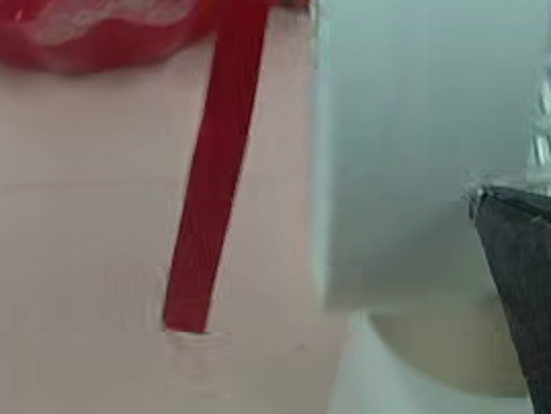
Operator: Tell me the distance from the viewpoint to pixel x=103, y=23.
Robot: Depth: 40.5 centimeters.
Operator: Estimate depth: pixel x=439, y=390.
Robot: Estimated at 19.9 centimeters.
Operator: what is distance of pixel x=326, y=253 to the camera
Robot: Pixel x=326, y=253 sits about 11.7 centimeters away.
